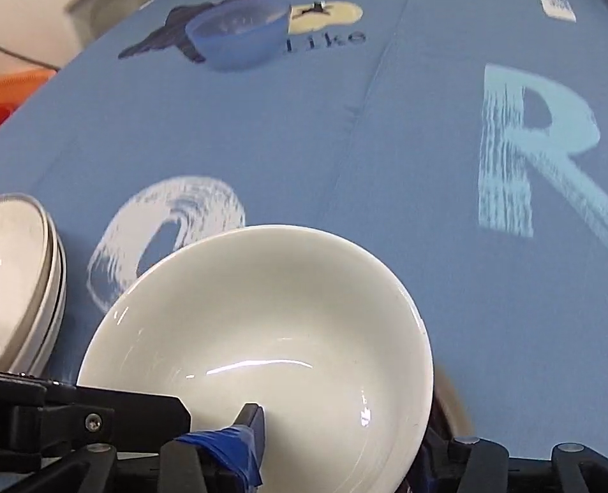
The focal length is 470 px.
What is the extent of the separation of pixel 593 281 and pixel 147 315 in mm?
225

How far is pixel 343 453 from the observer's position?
131 millimetres

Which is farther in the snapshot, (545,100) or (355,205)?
(545,100)

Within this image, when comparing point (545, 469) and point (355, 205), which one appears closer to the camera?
point (545, 469)

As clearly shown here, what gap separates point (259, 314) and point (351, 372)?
0.122ft

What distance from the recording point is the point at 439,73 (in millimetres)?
382

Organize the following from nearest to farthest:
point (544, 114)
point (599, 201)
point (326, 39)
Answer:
point (599, 201), point (544, 114), point (326, 39)

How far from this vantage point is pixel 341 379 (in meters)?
0.144

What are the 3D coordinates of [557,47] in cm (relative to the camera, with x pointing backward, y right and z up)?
(-40.9, 25.3, 21.3)

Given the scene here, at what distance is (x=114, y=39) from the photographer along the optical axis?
0.572m

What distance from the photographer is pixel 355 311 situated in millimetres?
138

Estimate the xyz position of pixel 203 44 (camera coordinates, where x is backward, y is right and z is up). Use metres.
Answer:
(-0.407, -0.094, 0.188)

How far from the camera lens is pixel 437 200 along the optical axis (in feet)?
0.923

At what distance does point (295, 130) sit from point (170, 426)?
267 millimetres

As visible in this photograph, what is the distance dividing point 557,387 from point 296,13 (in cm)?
48.6

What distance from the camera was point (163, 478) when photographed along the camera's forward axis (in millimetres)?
76

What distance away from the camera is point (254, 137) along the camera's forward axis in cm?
35.0

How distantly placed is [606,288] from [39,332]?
30.1 cm

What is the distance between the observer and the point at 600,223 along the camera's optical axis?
0.253m

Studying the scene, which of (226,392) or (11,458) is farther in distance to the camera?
(226,392)

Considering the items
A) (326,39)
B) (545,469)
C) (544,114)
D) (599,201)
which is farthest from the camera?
(326,39)

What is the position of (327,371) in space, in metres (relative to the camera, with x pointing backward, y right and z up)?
(-0.147, 0.007, -0.039)

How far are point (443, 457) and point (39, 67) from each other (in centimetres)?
91.9
